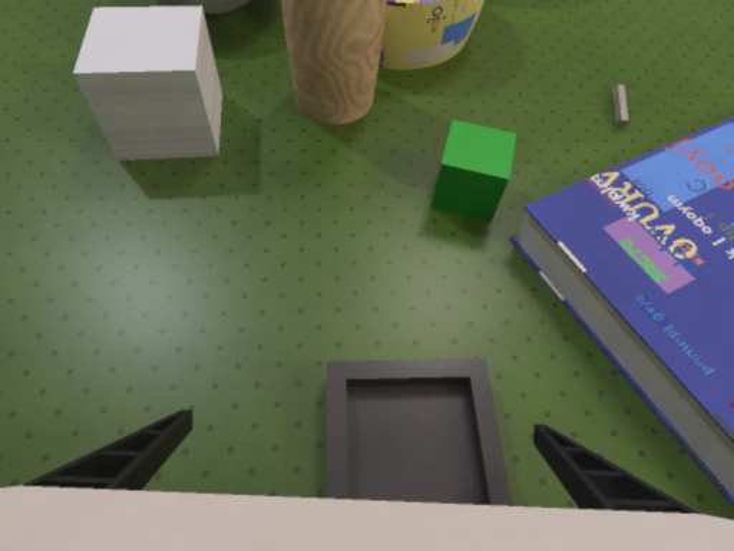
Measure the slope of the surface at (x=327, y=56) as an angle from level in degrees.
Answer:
around 88°
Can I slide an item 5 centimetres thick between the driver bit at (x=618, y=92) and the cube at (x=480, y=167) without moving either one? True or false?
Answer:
true
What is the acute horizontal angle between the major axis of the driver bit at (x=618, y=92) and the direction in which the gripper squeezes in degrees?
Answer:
around 80°
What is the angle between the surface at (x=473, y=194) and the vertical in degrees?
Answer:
around 0°
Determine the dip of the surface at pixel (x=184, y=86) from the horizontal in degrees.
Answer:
around 90°
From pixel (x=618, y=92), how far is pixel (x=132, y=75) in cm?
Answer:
around 25 centimetres
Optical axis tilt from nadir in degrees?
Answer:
around 33°
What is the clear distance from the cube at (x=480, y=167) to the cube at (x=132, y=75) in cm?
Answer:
around 11 centimetres
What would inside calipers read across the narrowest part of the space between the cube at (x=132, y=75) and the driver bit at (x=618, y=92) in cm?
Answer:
around 21 centimetres
